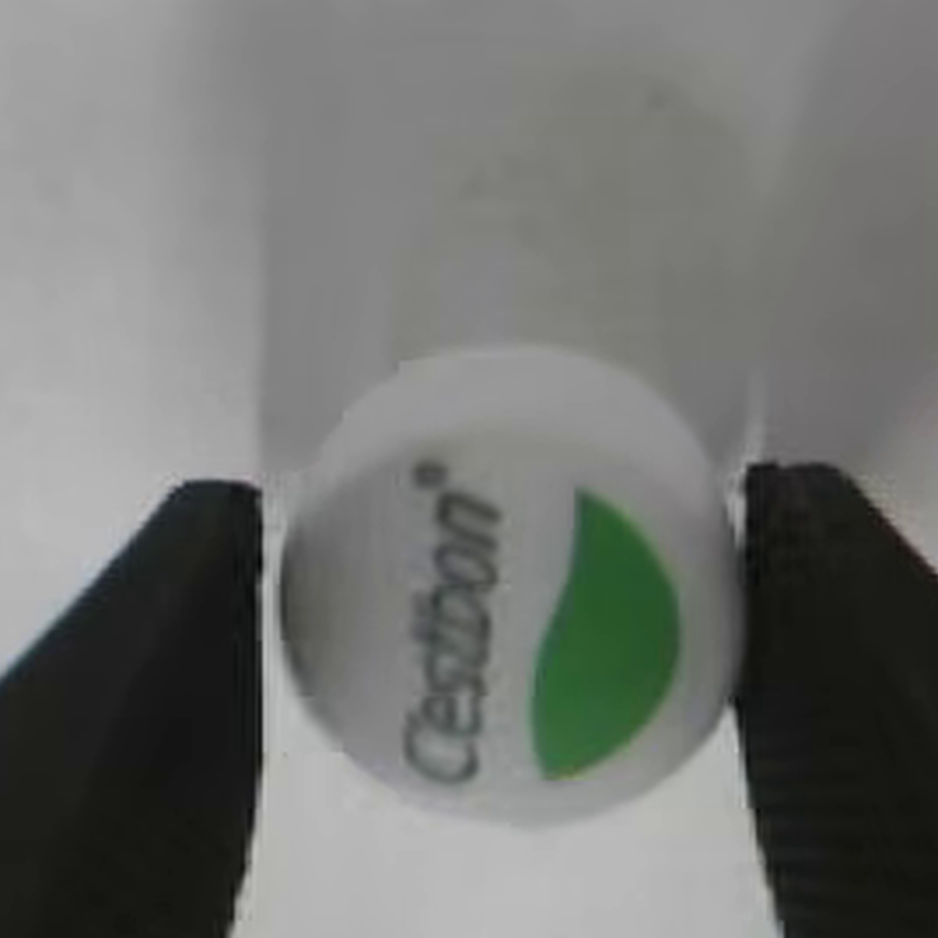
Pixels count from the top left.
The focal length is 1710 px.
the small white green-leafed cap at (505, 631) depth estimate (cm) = 10.9
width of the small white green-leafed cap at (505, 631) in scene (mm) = 30
